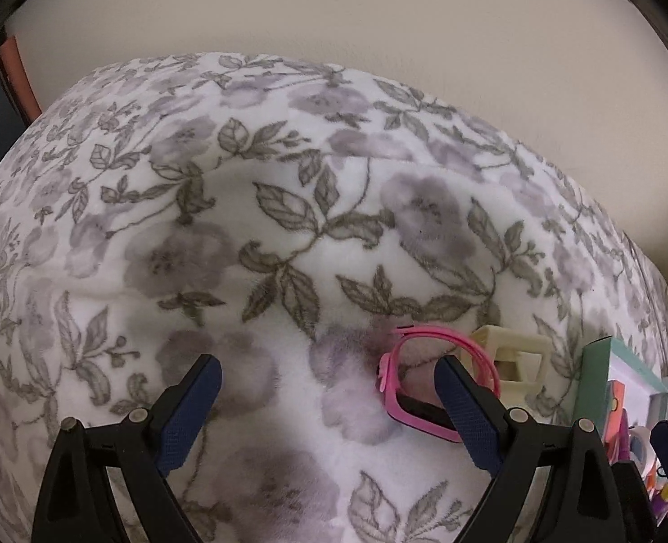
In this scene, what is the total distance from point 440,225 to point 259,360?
14.0cm

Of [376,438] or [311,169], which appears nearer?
[376,438]

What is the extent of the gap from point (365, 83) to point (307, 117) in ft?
0.32

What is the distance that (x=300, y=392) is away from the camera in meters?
0.13

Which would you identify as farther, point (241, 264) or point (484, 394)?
point (241, 264)

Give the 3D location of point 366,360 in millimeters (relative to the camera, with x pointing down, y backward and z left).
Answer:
(45, -136, -17)

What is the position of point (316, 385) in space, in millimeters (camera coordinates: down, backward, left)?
(56, -128, 9)

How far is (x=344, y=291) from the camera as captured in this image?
0.15 m

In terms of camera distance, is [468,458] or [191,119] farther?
[191,119]

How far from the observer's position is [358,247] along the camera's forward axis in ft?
0.54

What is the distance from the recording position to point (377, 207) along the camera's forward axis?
0.17 m

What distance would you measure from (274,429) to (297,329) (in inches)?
2.08

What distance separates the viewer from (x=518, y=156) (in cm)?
23.3

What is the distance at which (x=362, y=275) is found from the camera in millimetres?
156

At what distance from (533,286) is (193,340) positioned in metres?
0.23

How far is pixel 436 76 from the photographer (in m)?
0.25

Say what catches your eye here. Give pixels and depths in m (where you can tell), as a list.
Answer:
- floral blanket [282,251]: 0.157 m
- pink watch [435,391]

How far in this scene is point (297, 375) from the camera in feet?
0.42
